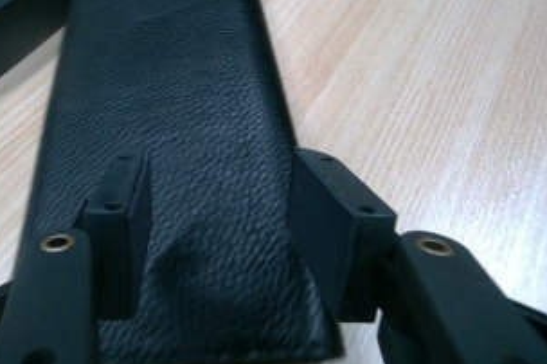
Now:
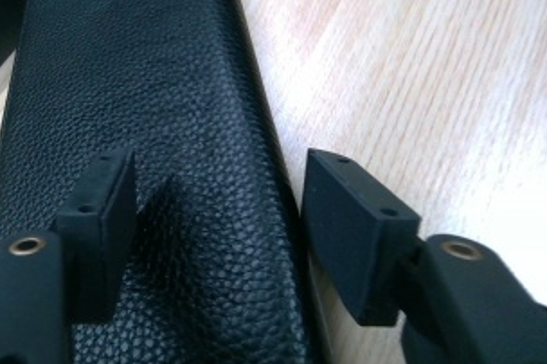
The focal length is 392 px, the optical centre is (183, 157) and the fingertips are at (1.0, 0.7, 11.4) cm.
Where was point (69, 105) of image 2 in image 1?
[116, 96]
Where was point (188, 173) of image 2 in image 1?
[216, 174]
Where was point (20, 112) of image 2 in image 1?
[68, 95]
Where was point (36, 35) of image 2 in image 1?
[83, 30]
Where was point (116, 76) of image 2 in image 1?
[162, 79]
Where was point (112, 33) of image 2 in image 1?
[159, 42]
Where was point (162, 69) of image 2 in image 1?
[205, 79]
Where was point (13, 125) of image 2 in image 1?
[61, 105]
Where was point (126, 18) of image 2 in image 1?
[172, 32]
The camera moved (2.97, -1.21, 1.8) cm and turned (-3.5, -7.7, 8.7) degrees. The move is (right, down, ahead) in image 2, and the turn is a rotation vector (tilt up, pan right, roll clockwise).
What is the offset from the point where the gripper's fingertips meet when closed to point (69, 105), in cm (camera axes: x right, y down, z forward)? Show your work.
Match in image 1: (116, 96)
Lens distortion: small
With the camera's turn undone = (116, 96) rotated by (3.5, 7.7, -8.7) degrees = (159, 79)
Shift in x = 159 − 69 = 90 px
Pixels from centre = 159 − 183 = -24 px
Depth = (focal length × move right − pixels from centre × move ahead) / shift = (392 × 2.97 − (-24) × 1.8) / 90 = (1164.24 − (-43.2)) / 90 = 1207.44 / 90 = 13.4 cm
Right of the camera = (x − centre x) × depth / focal length = (69 − 183) × 13.4 / 392 = -3.9 cm
Down from the camera = (y − centre y) × depth / focal length = (105 − 157) × 13.4 / 392 = -1.8 cm
Offset = (right, down, depth) − fingertips = (-3.9, -1.8, 13.4) − (1.0, 0.7, 11.4) = (-4.9, -2.5, 2.0) cm
Between the fingers? no
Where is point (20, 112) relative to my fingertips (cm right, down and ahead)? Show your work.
Match in image 1: (68, 95)
Lens distortion: small
With the camera's turn undone = (68, 95) rotated by (3.5, 7.7, -8.7) degrees = (113, 86)
Shift in x = 113 − 20 = 93 px
Pixels from centre = 113 − 183 = -70 px
Depth = (focal length × move right − pixels from centre × move ahead) / shift = (392 × 2.97 − (-70) × 1.8) / 93 = (1164.24 − (-126)) / 93 = 1290.24 / 93 = 13.9 cm
Right of the camera = (x − centre x) × depth / focal length = (20 − 183) × 13.9 / 392 = -5.8 cm
Down from the camera = (y − centre y) × depth / focal length = (112 − 157) × 13.9 / 392 = -1.6 cm
Offset = (right, down, depth) − fingertips = (-5.8, -1.6, 13.9) − (1.0, 0.7, 11.4) = (-6.8, -2.3, 2.5) cm
Between the fingers? no
